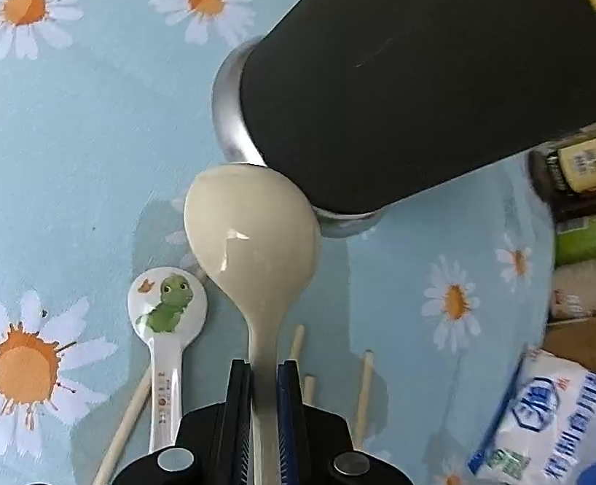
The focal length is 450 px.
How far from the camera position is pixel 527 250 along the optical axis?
1.127 feet

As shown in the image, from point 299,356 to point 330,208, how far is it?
72 millimetres

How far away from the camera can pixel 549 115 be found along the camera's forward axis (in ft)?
0.410

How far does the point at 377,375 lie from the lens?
8.85 inches

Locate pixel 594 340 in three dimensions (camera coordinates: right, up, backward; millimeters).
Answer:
(227, -70, -283)

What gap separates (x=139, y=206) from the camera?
0.176m

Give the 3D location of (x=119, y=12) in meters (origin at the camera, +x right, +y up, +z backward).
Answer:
(-0.086, 0.114, -0.188)

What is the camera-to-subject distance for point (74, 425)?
5.56 inches

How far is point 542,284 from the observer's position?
1.127 feet

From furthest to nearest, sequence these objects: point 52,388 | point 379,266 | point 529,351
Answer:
point 529,351 > point 379,266 > point 52,388

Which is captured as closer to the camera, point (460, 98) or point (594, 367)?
point (460, 98)

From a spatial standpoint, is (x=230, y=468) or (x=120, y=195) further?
(x=120, y=195)

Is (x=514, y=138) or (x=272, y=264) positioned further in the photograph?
(x=514, y=138)

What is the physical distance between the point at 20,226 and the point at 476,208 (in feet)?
0.942

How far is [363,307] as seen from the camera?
230 millimetres

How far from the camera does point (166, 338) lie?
0.525 feet

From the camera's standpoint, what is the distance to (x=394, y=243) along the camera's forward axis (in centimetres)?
25.2

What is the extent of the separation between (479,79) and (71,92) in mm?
159

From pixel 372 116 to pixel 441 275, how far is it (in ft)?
0.484

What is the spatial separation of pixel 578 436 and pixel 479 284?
13.5 centimetres

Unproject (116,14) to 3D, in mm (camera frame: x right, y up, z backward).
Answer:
(-86, 113, -188)

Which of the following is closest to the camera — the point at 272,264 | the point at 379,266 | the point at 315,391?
the point at 272,264

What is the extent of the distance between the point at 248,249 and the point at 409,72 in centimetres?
7.5
